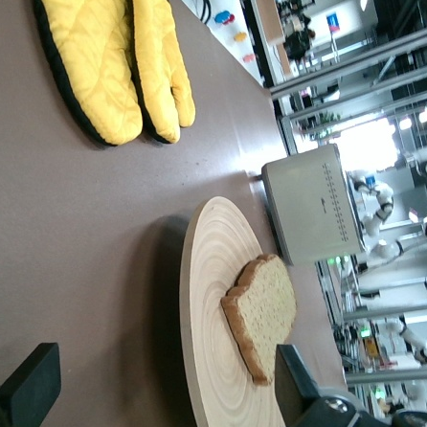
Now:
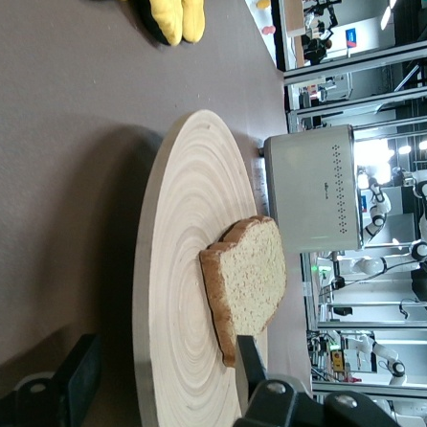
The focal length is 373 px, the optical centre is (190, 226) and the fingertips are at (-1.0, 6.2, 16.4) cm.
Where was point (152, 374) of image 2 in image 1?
[204, 412]
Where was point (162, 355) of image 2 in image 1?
[207, 393]
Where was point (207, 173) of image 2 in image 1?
[218, 238]
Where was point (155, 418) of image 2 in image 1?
out of view
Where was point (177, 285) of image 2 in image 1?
[208, 333]
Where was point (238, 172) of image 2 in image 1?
[242, 226]
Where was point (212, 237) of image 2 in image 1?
[228, 284]
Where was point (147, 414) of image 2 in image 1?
out of view
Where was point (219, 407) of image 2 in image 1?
[256, 419]
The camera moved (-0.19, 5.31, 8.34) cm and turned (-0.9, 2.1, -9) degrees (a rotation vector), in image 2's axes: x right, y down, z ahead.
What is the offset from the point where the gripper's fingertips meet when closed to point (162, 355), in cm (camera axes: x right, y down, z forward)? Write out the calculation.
Match in image 1: (207, 393)
Lens distortion: small
Corrected for the turn = (207, 393) rotated by (0.9, -2.1, 9) degrees = (168, 386)
Parallax in y = 386 - 355 = 31 px
Pixels from centre = 386 - 226 = 160 px
Depth = (focal length × move down - pixels from centre × move ahead) / parallax = (373 × 5.31 - 160 × 8.34) / 31 = (1980.63 - 1334.4) / 31 = 646.23 / 31 = 20.8 cm
Right of the camera = (x - centre x) × depth / focal length = (162 - 190) × 20.8 / 373 = -1.6 cm
Down from the camera = (y - centre y) × depth / focal length = (355 - 226) × 20.8 / 373 = 7.2 cm
From the fingertips = (right, down, depth) - fingertips = (-1.6, 7.2, 20.8) - (-1.0, 6.2, 16.4) = (-0.6, 1.0, 4.4) cm
Between the fingers? no
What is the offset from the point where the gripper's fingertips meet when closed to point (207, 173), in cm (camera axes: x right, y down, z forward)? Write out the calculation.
Match in image 1: (218, 238)
Lens distortion: small
Corrected for the turn = (218, 238) rotated by (0.9, -2.1, 9) degrees = (203, 235)
Parallax in y = 235 - 173 = 62 px
Pixels from centre = 235 - 226 = 9 px
Depth = (focal length × move down - pixels from centre × move ahead) / parallax = (373 × 5.31 - 9 × 8.34) / 62 = (1980.63 - 75.06) / 62 = 1905.57 / 62 = 30.7 cm
Right of the camera = (x - centre x) × depth / focal length = (207 - 190) × 30.7 / 373 = 1.4 cm
Down from the camera = (y - centre y) × depth / focal length = (173 - 226) × 30.7 / 373 = -4.4 cm
From the fingertips = (right, down, depth) - fingertips = (1.4, -4.4, 30.7) - (-1.0, 6.2, 16.4) = (2.4, -10.6, 14.3) cm
Between the fingers? no
